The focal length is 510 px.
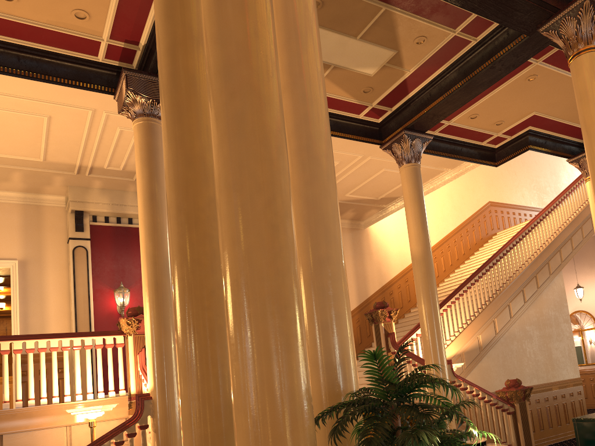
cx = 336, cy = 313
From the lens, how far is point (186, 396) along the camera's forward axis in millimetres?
2787

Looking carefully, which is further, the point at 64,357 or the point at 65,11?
the point at 64,357

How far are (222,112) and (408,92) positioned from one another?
627cm

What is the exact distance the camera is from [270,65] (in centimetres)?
234

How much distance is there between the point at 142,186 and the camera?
6.03m

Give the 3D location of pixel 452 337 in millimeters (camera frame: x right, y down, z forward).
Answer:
(2308, 495, 10103)

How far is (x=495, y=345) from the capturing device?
1081cm

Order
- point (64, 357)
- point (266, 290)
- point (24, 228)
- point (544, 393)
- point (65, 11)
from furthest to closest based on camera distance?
1. point (544, 393)
2. point (24, 228)
3. point (64, 357)
4. point (65, 11)
5. point (266, 290)

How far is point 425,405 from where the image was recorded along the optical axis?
245cm

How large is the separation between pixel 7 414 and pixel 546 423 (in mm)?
10133

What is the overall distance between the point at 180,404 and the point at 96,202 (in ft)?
28.3

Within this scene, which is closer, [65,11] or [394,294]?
[65,11]

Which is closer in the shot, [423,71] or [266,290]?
[266,290]

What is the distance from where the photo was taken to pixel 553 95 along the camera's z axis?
331 inches

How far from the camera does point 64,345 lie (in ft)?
21.1

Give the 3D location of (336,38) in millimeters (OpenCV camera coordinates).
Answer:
(-63, -3450, 6336)

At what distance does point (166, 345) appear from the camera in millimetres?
5797

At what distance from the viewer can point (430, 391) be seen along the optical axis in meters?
8.06

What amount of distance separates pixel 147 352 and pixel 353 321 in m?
8.18

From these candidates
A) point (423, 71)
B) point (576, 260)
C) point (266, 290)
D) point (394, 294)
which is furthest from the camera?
point (576, 260)

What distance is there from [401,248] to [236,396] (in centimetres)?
1321

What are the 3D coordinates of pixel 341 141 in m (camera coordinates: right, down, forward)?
(0.04, -3.17, 9.37)

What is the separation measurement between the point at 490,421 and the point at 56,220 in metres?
9.21
